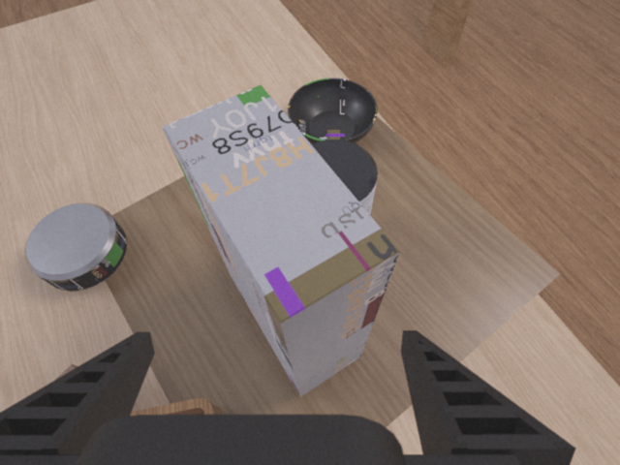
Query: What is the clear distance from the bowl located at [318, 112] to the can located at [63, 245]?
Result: 212 millimetres
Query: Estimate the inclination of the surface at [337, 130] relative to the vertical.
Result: 90 deg
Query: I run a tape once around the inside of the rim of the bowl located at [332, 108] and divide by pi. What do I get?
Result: 99 millimetres
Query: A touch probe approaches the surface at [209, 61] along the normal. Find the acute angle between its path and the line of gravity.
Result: 0 deg
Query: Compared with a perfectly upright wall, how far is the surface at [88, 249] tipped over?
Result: 90 deg
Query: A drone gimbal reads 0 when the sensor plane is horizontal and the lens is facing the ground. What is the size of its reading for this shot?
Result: 30 deg
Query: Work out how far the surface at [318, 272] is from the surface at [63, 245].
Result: 311 millimetres
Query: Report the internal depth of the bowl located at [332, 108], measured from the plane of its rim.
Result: 30 millimetres
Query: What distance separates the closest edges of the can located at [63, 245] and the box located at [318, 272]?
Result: 110 millimetres
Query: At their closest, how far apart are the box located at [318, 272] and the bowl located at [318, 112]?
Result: 118 millimetres
